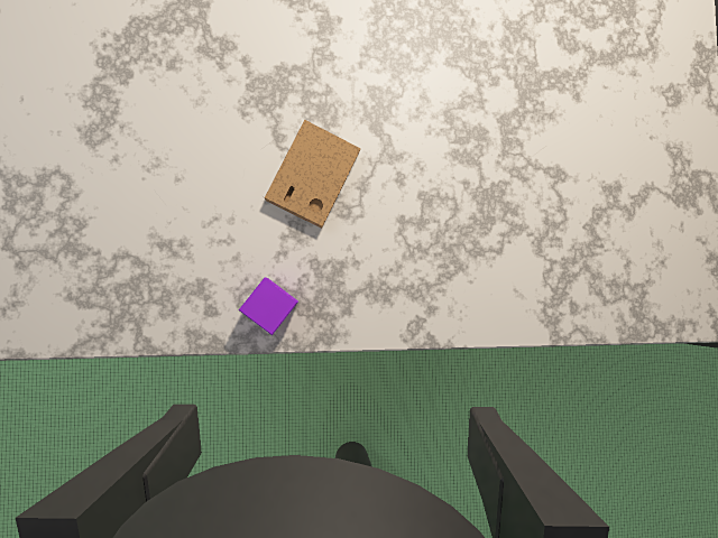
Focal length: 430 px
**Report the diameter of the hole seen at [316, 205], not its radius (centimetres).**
1.5 cm

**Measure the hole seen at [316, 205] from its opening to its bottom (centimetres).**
0.7 cm

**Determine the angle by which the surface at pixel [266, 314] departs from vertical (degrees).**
90 deg

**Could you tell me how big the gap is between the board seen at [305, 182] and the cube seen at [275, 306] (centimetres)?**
7.4 cm

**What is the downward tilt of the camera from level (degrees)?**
83 deg

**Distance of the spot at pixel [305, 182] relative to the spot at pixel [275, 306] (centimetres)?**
13.7 cm

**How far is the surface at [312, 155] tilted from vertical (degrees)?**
90 deg

